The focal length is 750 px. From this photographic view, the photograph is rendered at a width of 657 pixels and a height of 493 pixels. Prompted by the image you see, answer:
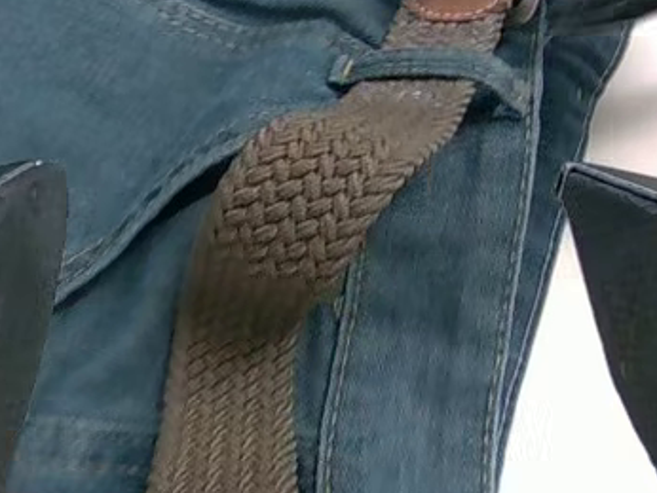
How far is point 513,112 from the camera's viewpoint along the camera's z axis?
21.2 cm

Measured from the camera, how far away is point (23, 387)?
8.1 cm

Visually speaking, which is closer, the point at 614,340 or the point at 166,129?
the point at 614,340

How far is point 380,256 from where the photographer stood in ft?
0.627

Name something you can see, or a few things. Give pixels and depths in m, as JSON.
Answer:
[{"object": "belt", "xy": [278, 304], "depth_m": 0.166}]

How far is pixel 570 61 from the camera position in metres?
0.268

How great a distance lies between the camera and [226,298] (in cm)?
16.5

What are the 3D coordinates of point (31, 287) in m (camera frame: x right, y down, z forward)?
(-0.035, 0.005, 0.085)

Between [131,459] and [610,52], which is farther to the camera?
[610,52]

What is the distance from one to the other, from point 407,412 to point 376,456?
1.3 centimetres

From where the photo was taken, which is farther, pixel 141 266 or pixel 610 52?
pixel 610 52

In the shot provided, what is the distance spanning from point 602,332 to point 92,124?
14.9 cm

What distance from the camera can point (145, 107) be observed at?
210 millimetres

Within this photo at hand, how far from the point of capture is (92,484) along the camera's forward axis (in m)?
0.165

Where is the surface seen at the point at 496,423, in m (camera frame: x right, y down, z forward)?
(0.040, 0.043, 0.190)

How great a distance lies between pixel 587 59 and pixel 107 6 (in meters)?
0.169

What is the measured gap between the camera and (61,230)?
0.326 ft

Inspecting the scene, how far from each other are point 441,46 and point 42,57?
11.5cm
